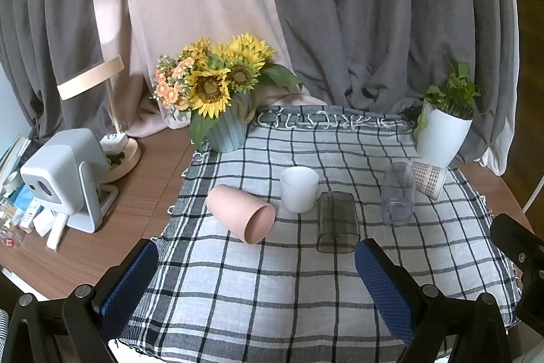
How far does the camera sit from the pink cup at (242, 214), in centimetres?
It's about 35.9 cm away.
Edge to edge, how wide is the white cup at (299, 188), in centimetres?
Roughly 6.4 cm.
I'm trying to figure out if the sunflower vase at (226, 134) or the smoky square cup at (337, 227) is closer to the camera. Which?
It looks like the smoky square cup is nearer.
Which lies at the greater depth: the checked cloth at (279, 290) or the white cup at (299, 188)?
The white cup is the farther one.
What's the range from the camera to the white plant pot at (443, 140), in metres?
Close to 0.439 m.
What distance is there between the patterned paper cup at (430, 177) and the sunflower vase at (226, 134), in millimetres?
Looks like 467 mm.
